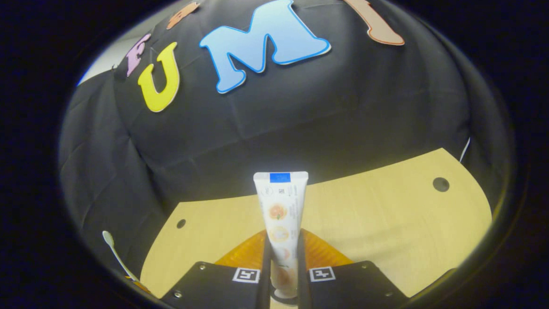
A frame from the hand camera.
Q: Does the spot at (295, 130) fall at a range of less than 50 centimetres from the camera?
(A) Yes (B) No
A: A
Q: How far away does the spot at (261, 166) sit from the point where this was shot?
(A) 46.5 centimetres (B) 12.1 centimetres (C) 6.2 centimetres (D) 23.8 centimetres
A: A
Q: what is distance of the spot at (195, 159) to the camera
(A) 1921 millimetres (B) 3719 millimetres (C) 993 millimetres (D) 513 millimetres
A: D
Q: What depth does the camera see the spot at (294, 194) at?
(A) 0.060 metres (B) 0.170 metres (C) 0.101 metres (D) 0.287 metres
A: C
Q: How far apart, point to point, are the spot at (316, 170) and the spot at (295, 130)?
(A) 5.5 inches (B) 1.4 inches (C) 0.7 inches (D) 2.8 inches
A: A
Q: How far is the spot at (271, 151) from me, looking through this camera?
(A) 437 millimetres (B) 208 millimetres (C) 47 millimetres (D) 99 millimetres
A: A
